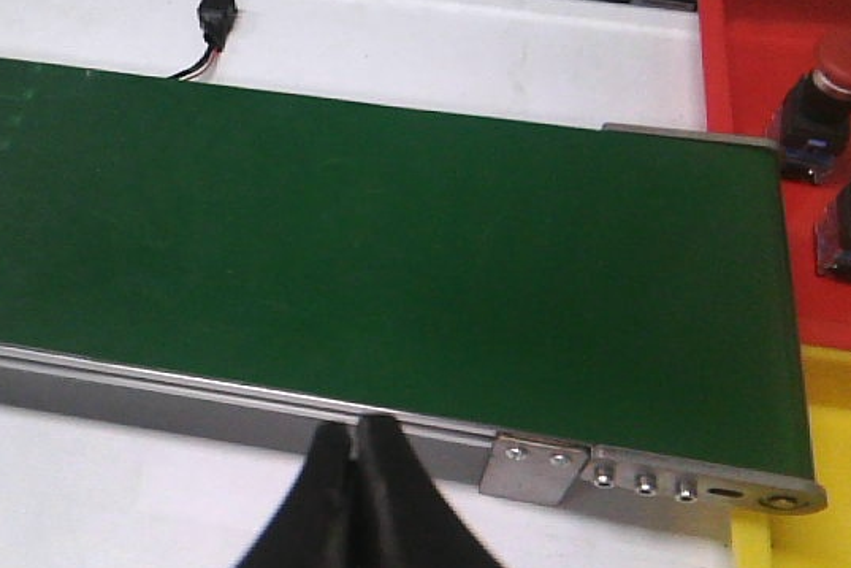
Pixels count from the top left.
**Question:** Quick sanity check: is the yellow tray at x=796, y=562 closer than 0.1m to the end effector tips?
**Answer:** no

